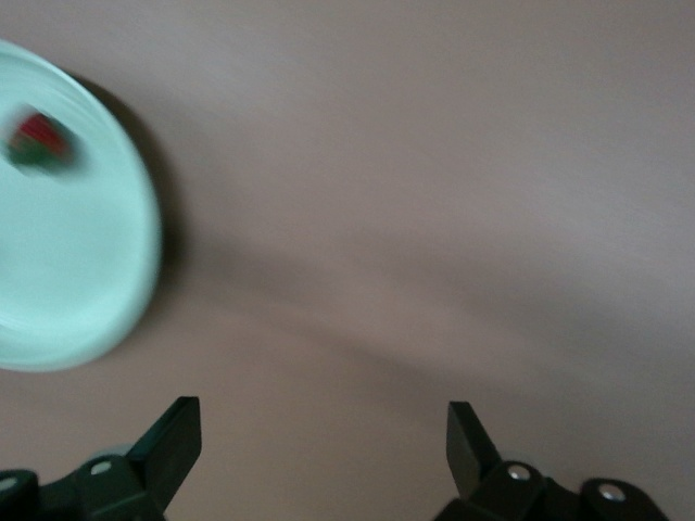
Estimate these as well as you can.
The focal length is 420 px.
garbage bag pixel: not in this picture
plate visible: YES
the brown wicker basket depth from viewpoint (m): no brown wicker basket in view
